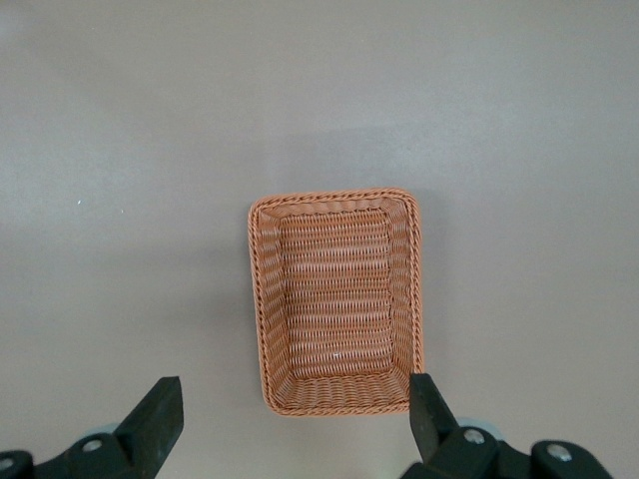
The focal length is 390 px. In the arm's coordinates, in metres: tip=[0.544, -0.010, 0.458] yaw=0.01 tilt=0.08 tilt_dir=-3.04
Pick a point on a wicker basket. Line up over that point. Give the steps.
Wicker basket: at (335, 253)
Spot straight below the gripper: (336, 244)
Gap right in the image ≈ 0.000 m
Gap up in the image ≈ -0.015 m
Image right, in the arm's axes = (cos(yaw), sin(yaw)) = (cos(0.01), sin(0.01)) = (1.000, 0.010)
Image up, in the arm's axes = (-sin(yaw), cos(yaw)) = (-0.010, 1.000)
Move = gap right · image right + gap up · image up = 0.000 · (1.000, 0.010) + (-0.015) · (-0.010, 1.000) = (0.000, -0.015) m
New position = tip + move = (0.544, -0.010) + (0.000, -0.015) = (0.544, -0.025) m
Length of the move = √(0.000² + (-0.015)²) = 0.015 m
Lined up already (within 0.02 m)? 0.015 < 0.02, so yes
